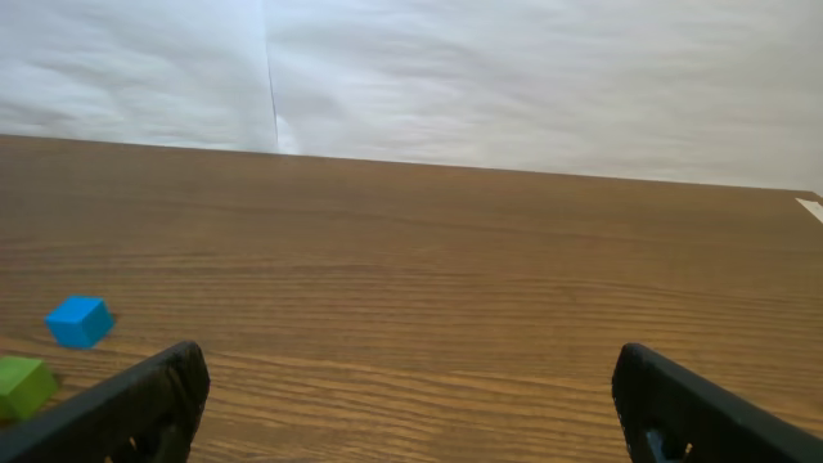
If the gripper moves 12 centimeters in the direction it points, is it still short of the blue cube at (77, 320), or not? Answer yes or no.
yes
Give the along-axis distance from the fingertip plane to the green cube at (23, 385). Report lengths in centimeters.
10.4 centimeters
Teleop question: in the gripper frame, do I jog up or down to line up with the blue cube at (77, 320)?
down
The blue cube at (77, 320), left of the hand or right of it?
left
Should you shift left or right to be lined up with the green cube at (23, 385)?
left
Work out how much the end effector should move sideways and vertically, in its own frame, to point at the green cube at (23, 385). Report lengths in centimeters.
left by 23.7 centimeters and down by 12.7 centimeters
